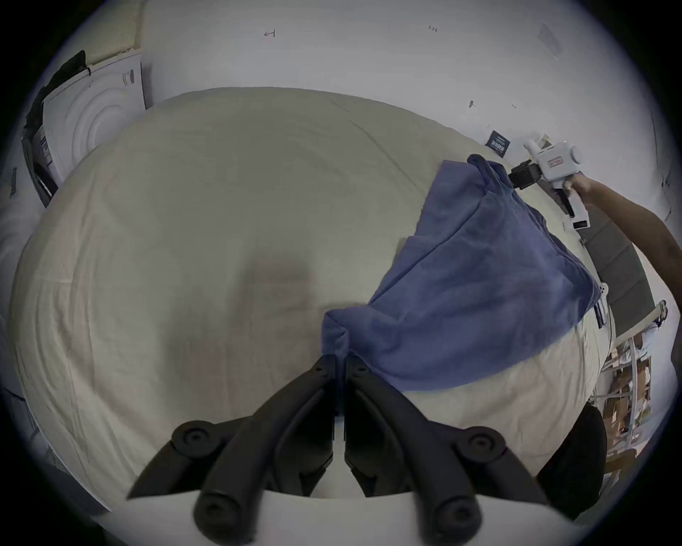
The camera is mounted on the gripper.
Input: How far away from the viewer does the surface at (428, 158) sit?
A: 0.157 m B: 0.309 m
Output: B: 0.309 m
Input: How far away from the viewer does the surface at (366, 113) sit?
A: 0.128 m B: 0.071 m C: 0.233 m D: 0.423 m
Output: D: 0.423 m
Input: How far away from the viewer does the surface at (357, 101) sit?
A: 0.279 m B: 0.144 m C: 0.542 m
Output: C: 0.542 m
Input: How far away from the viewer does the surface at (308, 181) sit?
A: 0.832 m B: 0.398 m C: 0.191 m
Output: C: 0.191 m
